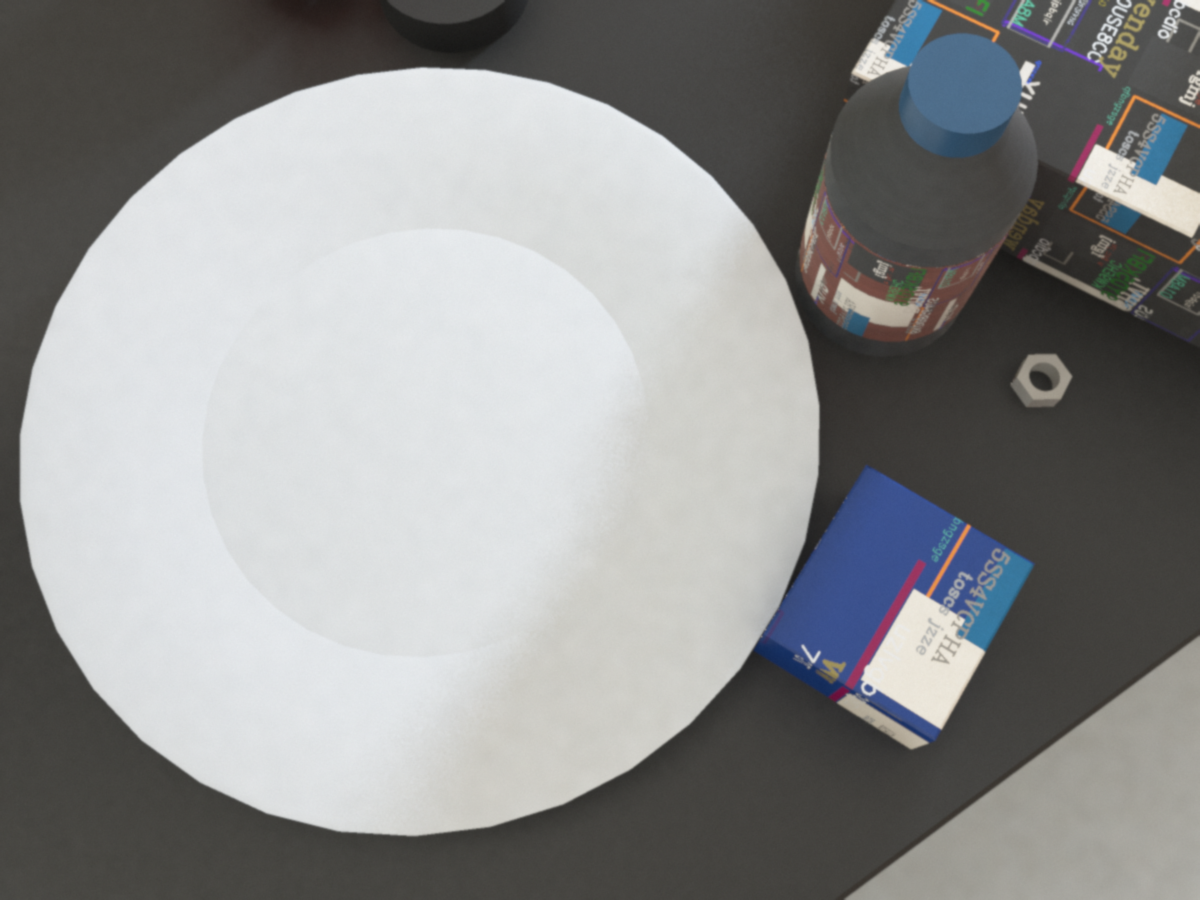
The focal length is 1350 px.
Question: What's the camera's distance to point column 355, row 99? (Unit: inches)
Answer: Around 19.1in.

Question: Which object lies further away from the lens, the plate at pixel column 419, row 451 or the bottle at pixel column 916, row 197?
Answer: The plate is more distant.

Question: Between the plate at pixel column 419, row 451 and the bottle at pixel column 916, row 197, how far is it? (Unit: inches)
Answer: My estimate is 7.3in.

